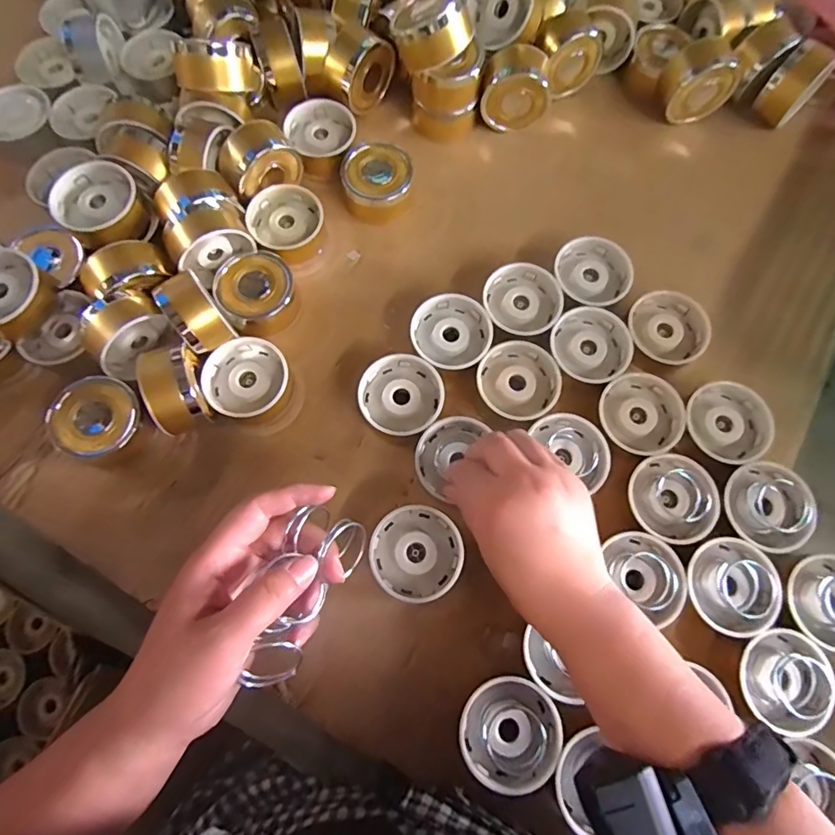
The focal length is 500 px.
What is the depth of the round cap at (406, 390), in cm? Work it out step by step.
Opposite edges: (356, 395), (445, 395)
Physical size ≈ 7.3 cm
Size in the image = 445 - 356 = 89 px
Depth = focal length * physical size / size in the image = 500 * 7.3 / 89 = 41.0 cm
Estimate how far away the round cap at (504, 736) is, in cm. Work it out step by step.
Opposite edges: (508, 675), (508, 797)
Physical size ≈ 8.5 cm
Size in the image = 797 - 675 = 122 px
Depth = focal length * physical size / size in the image = 500 * 8.5 / 122 = 34.8 cm
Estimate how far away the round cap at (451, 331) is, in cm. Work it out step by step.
Opposite edges: (409, 331), (493, 331)
Physical size ≈ 7.2 cm
Size in the image = 493 - 409 = 84 px
Depth = focal length * physical size / size in the image = 500 * 7.2 / 84 = 42.9 cm
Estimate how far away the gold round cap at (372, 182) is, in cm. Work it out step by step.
Opposite edges: (376, 142), (376, 223)
Physical size ≈ 7.7 cm
Size in the image = 223 - 142 = 81 px
Depth = focal length * physical size / size in the image = 500 * 7.7 / 81 = 47.5 cm
